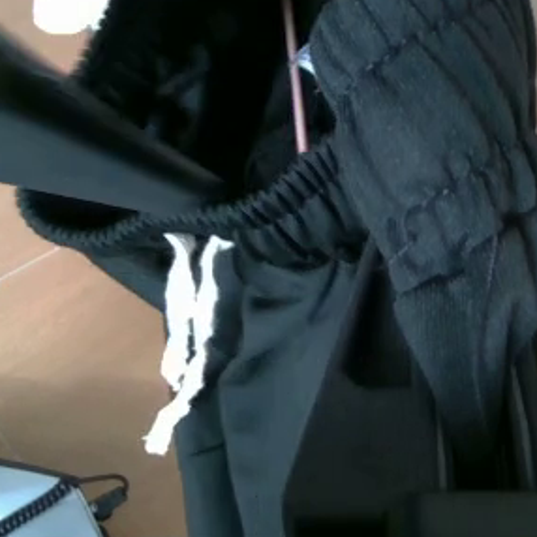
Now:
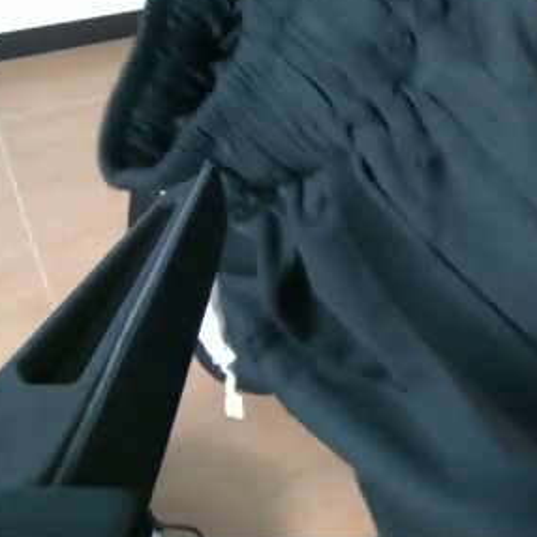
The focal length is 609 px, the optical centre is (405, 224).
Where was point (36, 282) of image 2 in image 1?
out of view
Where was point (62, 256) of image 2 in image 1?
out of view
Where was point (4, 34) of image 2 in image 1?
out of view
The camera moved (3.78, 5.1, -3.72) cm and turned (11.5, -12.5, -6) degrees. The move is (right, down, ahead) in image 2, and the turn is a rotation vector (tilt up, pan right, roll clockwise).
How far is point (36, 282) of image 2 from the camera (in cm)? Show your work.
Same point in image 1: out of view, so can't triangulate
Depth by eye ≈ 133.8 cm
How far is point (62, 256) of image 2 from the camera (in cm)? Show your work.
Same point in image 1: out of view, so can't triangulate
Depth by eye ≈ 140.8 cm
